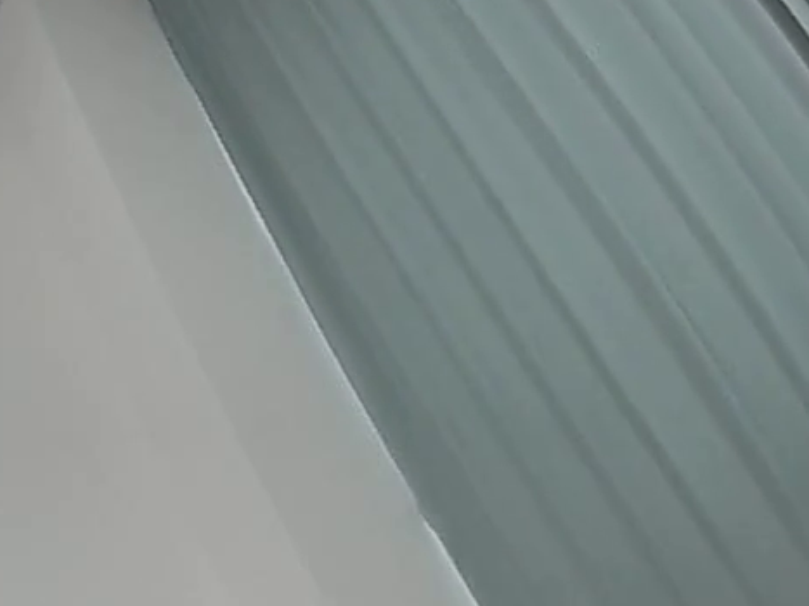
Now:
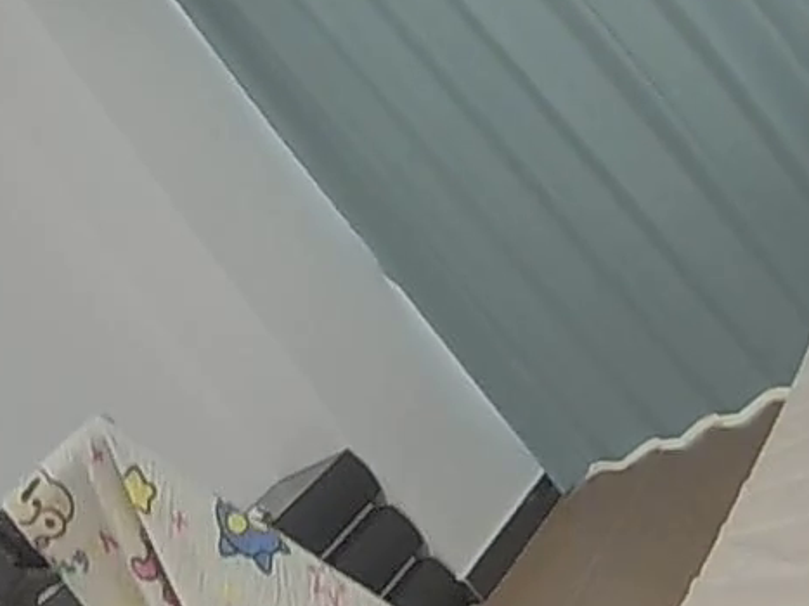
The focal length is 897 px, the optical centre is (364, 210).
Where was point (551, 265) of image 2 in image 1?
[593, 533]
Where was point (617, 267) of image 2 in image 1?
[660, 544]
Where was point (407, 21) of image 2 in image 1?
[483, 273]
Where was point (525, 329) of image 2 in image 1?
[558, 594]
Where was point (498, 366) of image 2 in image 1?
out of view
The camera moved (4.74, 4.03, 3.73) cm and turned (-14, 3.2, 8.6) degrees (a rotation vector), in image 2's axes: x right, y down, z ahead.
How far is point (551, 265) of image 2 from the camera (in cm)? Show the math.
In image 1: (593, 533)
Lens distortion: too large to triangulate
Depth ≈ 227.8 cm
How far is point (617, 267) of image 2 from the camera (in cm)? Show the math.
In image 1: (660, 544)
Lens distortion: too large to triangulate
Depth ≈ 216.9 cm
